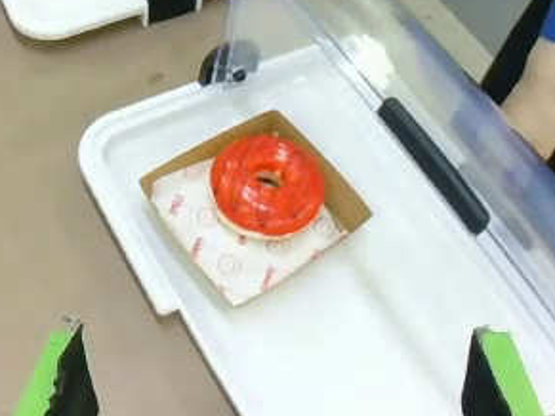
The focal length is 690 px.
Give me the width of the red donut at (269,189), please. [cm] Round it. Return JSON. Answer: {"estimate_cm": 9}
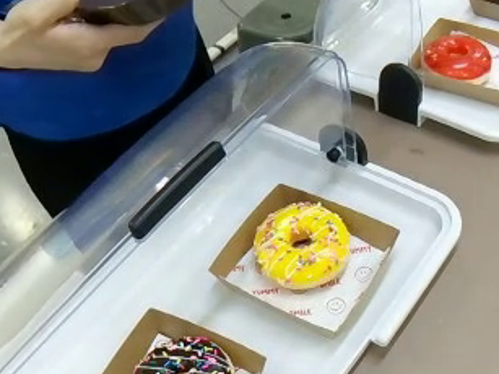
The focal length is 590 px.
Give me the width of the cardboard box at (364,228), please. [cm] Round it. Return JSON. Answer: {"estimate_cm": 14}
